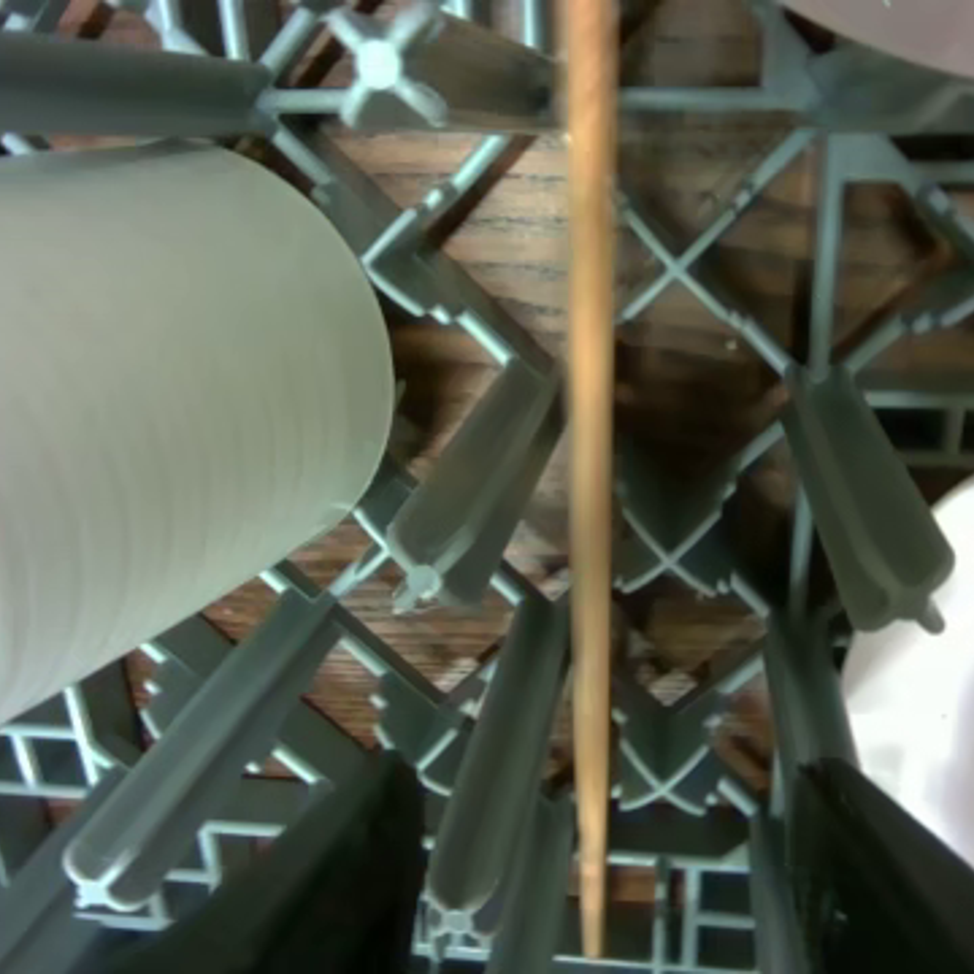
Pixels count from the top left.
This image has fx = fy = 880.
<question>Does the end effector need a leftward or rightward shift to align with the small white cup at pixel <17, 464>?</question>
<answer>Left</answer>
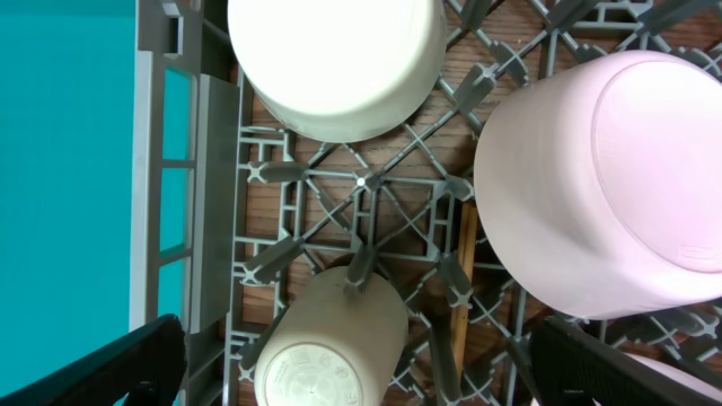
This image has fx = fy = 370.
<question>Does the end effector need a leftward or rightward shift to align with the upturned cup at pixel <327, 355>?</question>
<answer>Left</answer>
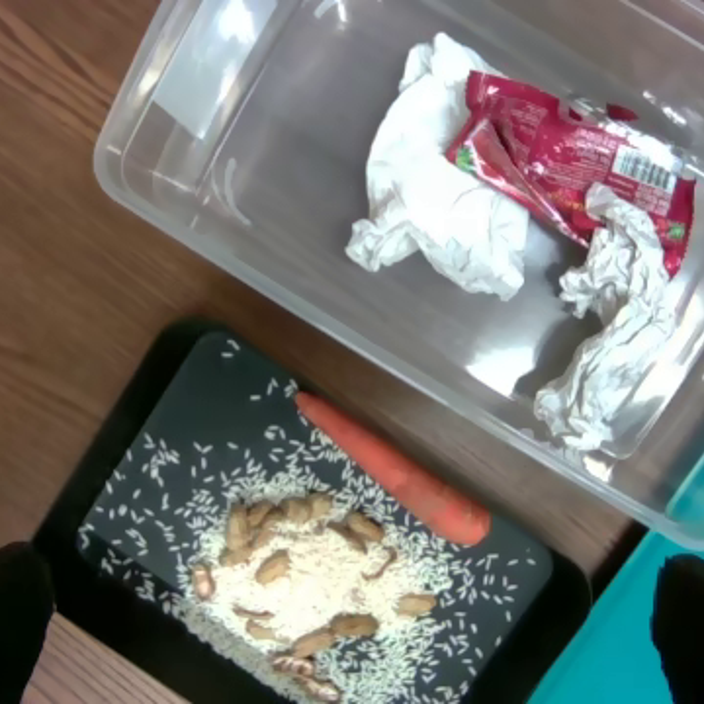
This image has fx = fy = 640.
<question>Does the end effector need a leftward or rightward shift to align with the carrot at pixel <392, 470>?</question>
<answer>Right</answer>
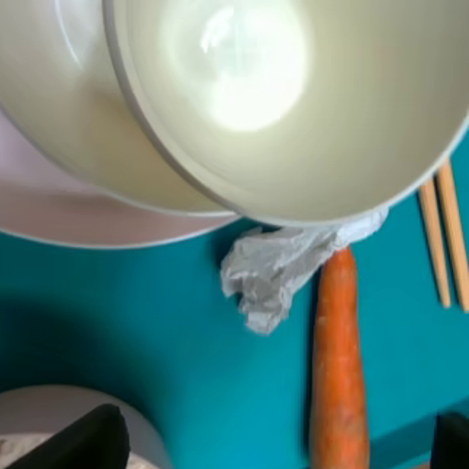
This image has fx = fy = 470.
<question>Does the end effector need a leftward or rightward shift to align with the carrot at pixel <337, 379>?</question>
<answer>Right</answer>
